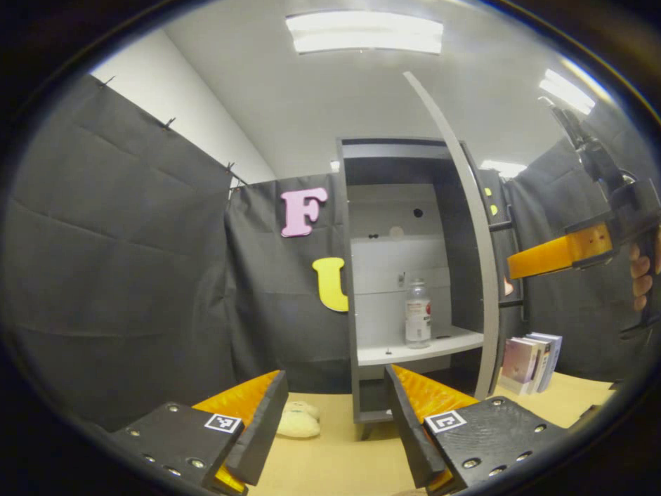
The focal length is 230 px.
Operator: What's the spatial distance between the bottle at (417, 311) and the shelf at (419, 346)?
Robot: 11.1 centimeters
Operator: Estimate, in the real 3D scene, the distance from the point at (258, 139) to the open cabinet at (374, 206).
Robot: 235.7 centimeters
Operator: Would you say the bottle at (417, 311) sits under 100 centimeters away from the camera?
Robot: yes
